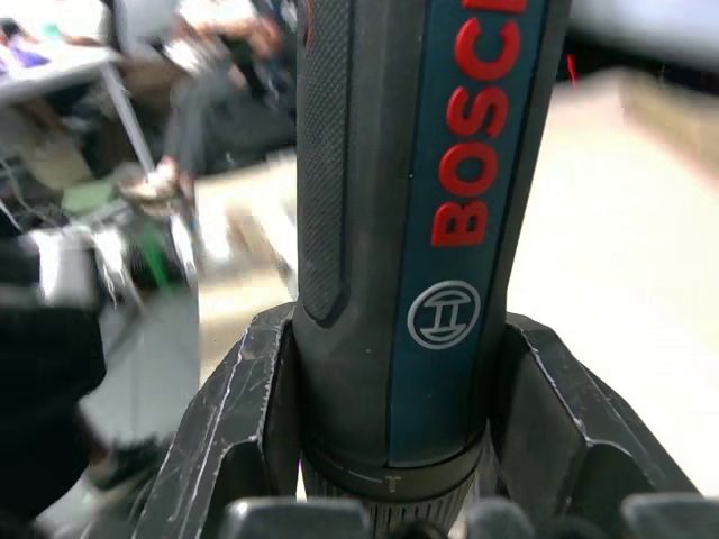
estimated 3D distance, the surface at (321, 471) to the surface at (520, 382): 39 mm
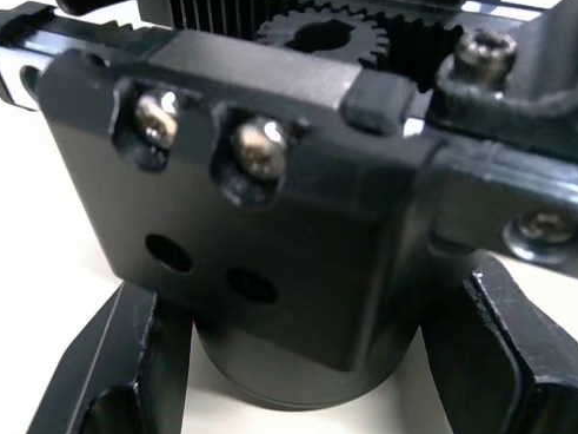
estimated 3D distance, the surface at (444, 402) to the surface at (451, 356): 8 mm
